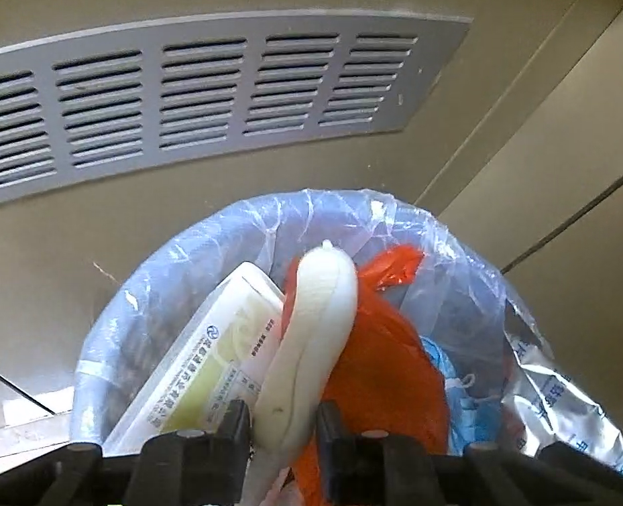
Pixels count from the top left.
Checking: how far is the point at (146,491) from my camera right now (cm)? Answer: Roughly 7.5 cm from the viewpoint.
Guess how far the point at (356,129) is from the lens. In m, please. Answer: Around 0.249 m.
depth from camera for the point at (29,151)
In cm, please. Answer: Roughly 17.0 cm.
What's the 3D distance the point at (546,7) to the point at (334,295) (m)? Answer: ~0.171 m
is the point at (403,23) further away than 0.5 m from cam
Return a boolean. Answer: False
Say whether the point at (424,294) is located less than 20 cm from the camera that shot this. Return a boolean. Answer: False
